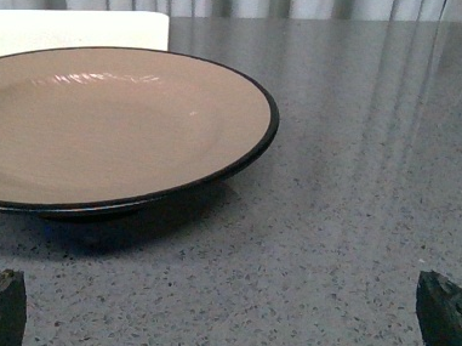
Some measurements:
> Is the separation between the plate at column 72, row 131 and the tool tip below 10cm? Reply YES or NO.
NO
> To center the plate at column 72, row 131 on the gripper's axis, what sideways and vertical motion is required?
left 7.3cm, then down 6.3cm
